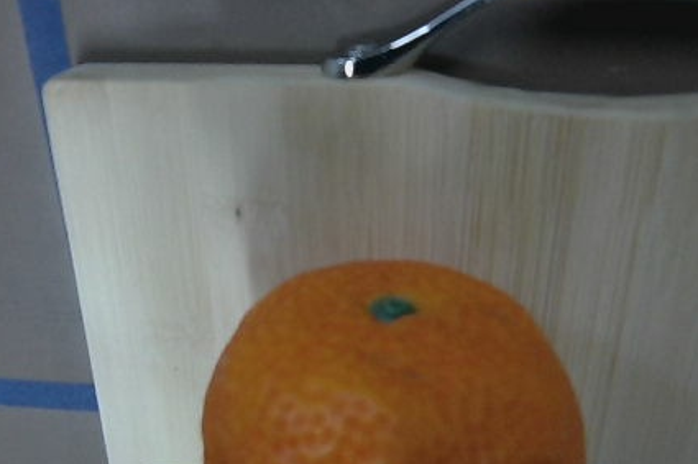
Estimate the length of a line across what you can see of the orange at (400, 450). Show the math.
True size ≈ 6.4 cm
Opposite edges: (204, 450), (583, 450)
Size in the image = 583 − 204 = 379 px
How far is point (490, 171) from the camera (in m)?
0.158
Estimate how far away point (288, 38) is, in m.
0.165
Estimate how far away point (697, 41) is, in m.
0.148
